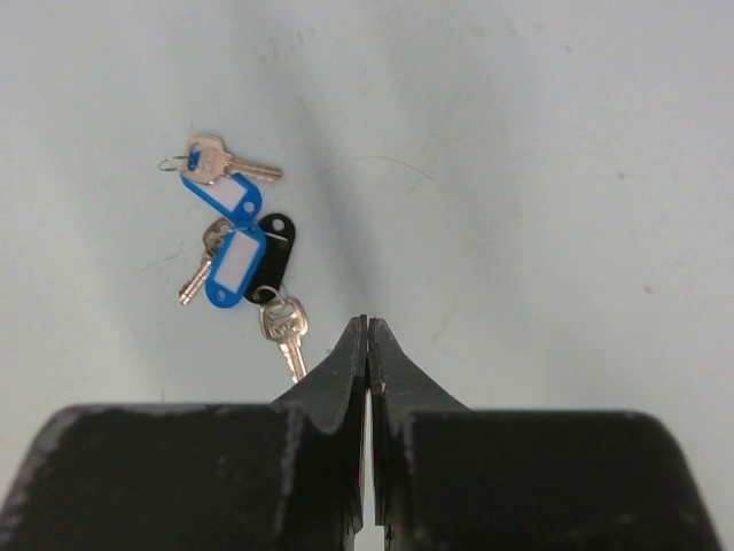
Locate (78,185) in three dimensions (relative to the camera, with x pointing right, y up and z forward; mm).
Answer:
(-167, 53, 252)

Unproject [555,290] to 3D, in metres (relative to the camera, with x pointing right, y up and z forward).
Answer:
(0.093, -0.006, 0.226)

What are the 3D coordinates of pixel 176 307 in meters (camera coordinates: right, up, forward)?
(-0.110, -0.016, 0.250)

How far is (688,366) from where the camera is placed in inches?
8.69

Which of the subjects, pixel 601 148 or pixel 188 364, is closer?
pixel 601 148

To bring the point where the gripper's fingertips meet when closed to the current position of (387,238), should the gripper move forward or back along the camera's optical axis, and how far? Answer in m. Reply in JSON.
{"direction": "forward", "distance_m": 0.085}

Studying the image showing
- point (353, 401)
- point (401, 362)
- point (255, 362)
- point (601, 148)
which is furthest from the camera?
point (255, 362)

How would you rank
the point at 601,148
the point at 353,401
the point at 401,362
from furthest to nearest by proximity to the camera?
the point at 601,148, the point at 401,362, the point at 353,401

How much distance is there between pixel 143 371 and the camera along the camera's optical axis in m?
0.254

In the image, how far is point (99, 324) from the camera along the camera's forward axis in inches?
10.07

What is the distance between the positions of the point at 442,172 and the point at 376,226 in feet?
0.142

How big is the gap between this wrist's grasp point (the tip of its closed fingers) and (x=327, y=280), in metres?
0.094

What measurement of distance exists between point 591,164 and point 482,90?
0.066m

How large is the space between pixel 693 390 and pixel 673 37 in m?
0.172

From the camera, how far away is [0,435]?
266 mm

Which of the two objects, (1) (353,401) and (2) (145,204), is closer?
(1) (353,401)

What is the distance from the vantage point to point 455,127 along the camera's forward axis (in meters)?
0.227

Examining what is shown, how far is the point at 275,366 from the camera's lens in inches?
9.66

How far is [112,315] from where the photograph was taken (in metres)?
0.255

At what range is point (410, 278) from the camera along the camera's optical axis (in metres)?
0.235

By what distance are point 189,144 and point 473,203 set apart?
0.510 ft

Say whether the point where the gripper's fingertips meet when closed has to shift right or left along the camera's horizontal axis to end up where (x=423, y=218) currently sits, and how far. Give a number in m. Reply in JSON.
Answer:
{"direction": "right", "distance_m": 0.028}

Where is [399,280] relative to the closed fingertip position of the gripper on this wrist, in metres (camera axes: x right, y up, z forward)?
(0.015, 0.016, 0.086)

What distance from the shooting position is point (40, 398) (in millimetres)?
262

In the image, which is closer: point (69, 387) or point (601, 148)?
point (601, 148)

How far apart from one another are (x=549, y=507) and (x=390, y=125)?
0.222 meters

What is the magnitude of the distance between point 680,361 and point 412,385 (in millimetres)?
196
